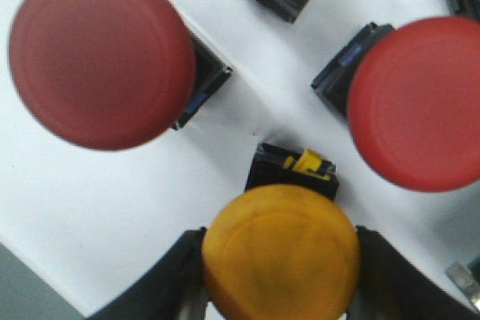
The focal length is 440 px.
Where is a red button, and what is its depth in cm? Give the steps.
Location: (103, 56)
Opposite edges: (10, 58), (194, 58)
Size in the image = 194 - 10 = 184 px
True size ≈ 3.7 cm
Distance = focal length · true size / size in the image = 440 · 3.7 / 184 = 8.8 cm
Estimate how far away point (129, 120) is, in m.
0.094
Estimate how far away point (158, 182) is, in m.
0.175
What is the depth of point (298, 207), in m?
0.108
